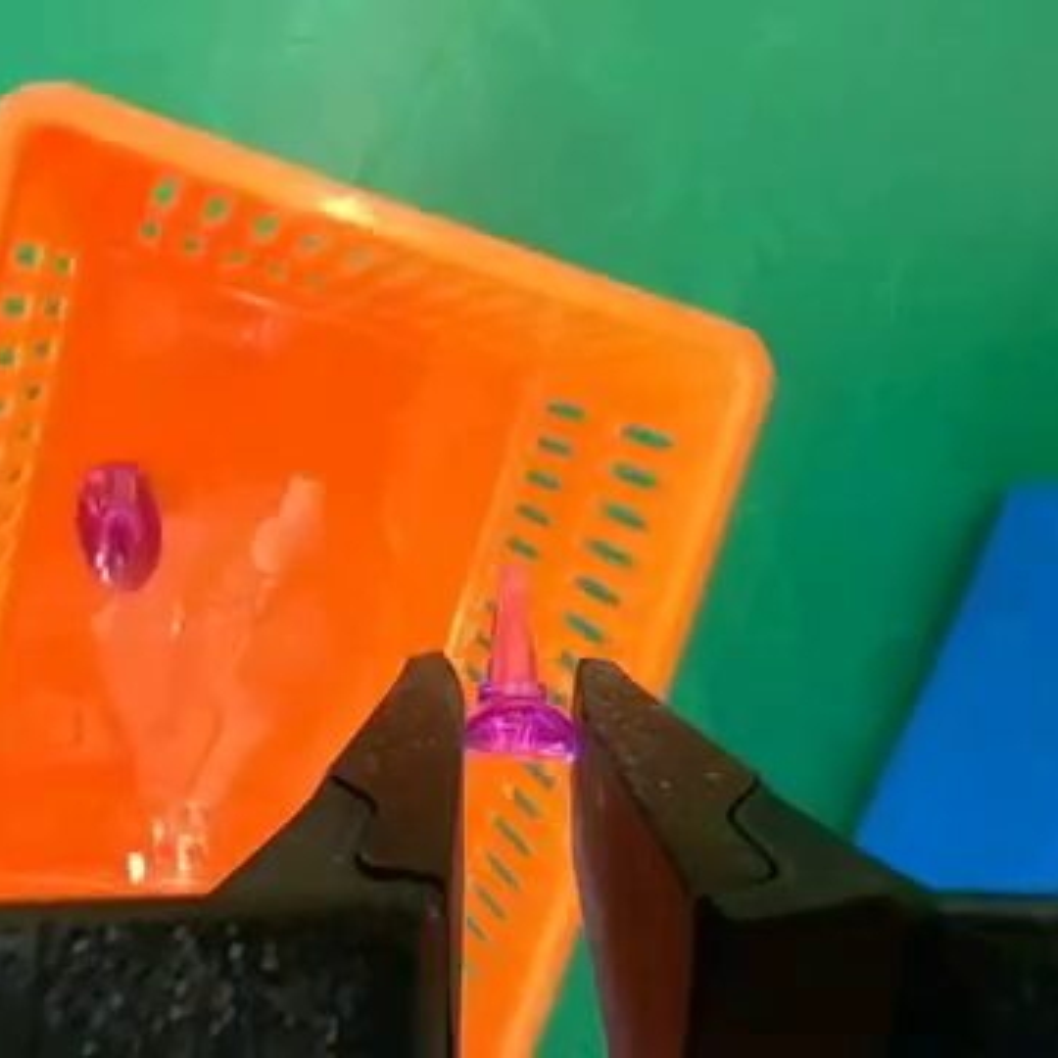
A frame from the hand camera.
the small purple trinket seen at [116, 512] long side = 24 mm
grip width for the small purple trinket seen at [116, 512] = 14 mm
